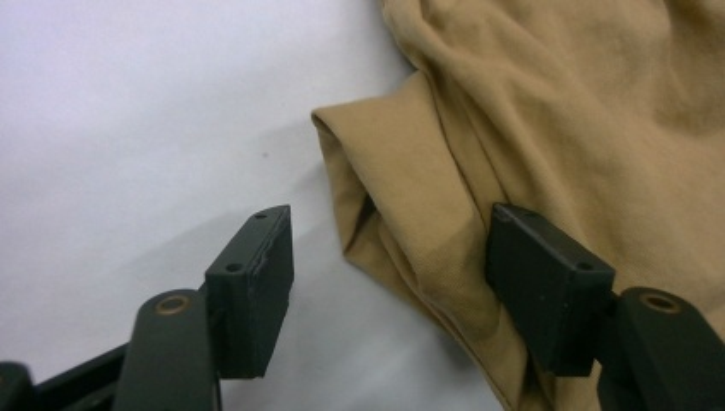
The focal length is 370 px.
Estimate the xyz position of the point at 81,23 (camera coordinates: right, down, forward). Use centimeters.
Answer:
(-10.0, -6.5, 13.1)

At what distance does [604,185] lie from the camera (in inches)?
3.71

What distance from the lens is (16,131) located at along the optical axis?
4.49 inches

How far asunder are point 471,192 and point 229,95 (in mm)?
91

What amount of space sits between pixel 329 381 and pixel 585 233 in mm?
81

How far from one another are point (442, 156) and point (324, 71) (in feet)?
0.239

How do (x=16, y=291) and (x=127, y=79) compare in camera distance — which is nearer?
(x=16, y=291)

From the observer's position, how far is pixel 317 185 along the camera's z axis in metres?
0.128

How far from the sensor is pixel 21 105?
117 mm

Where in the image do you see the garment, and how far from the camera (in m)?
(546,146), 0.096 m

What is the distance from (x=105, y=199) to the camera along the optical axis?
113mm

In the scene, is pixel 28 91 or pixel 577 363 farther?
pixel 28 91

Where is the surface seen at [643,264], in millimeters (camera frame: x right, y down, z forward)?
(71, 15, 93)

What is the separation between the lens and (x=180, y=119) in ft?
0.415

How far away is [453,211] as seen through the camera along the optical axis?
9.1cm

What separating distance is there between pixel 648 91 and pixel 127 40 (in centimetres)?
18.9

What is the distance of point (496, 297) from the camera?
0.093 metres

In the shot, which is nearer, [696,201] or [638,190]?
[638,190]
